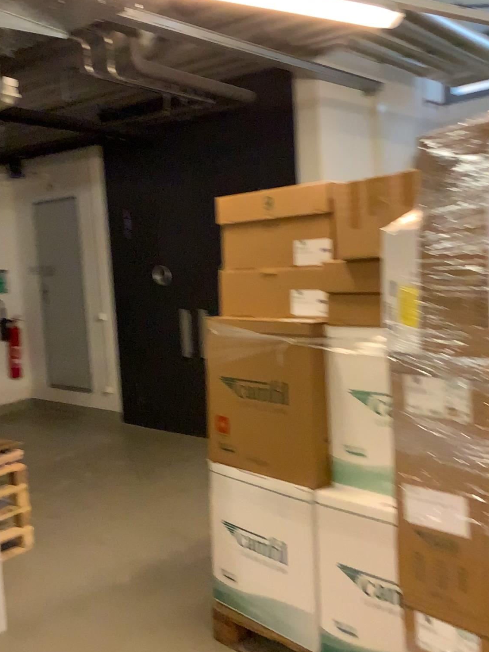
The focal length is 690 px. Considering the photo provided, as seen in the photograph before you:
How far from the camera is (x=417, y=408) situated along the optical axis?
1690 millimetres

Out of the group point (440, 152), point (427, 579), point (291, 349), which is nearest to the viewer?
point (440, 152)

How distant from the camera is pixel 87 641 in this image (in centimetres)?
298

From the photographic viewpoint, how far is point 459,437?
1604mm

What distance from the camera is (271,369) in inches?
104

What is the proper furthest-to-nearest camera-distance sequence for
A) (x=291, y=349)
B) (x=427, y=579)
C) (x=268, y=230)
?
(x=268, y=230) → (x=291, y=349) → (x=427, y=579)

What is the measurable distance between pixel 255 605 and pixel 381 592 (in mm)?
662

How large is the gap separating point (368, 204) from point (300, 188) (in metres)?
0.45

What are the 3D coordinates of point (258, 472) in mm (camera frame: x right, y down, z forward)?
(57, 583, 2744)

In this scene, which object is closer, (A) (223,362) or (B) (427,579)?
(B) (427,579)

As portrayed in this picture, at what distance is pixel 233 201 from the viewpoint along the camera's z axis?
2.86 meters

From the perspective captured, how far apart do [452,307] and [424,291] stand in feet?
0.28

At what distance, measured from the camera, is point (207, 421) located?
2.96 m

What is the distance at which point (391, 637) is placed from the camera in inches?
92.2

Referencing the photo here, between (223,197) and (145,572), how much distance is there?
78.9 inches

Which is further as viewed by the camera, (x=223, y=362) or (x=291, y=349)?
(x=223, y=362)

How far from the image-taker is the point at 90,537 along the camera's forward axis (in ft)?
13.4

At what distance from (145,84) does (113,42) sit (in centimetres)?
94

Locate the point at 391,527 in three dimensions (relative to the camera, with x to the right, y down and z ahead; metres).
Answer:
(0.47, 0.64, 2.19)

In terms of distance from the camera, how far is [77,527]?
4247mm

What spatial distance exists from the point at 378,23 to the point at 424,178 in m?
1.79

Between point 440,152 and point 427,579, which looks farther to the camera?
point 427,579

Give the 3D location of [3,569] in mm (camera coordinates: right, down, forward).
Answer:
(-1306, 1320, 3731)
